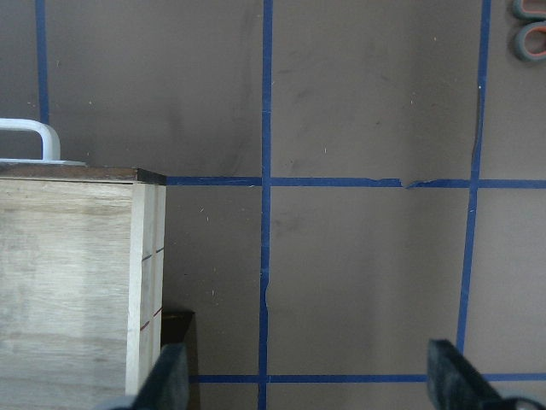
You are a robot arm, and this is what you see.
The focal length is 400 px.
whats closer to the camera the spot at pixel (x=19, y=292) or the spot at pixel (x=328, y=62)
The spot at pixel (x=19, y=292).
whats closer to the camera the spot at pixel (x=480, y=53) or the spot at pixel (x=36, y=372)
The spot at pixel (x=36, y=372).
How far into the scene is the spot at pixel (x=182, y=120), counting from the camera, in cm?
43 cm.
If I drew a straight line from the spot at pixel (x=480, y=53) to the spot at pixel (x=19, y=292), how long would it be, in cm?
51 cm.
Does the gap between the lens and the spot at pixel (x=438, y=45) exceed 20 cm? (Y/N)
Y.
Estimate how far from the lens the spot at pixel (x=519, y=266) is. Give it in cm.
47 cm.
Can you estimate how far the spot at pixel (x=438, y=45) is from the spot at pixel (x=519, y=266), in cm?
27 cm.
Report the point-to-point distance between the spot at pixel (x=328, y=62) and the spot at pixel (x=36, y=372). Give it in cm.
41 cm.
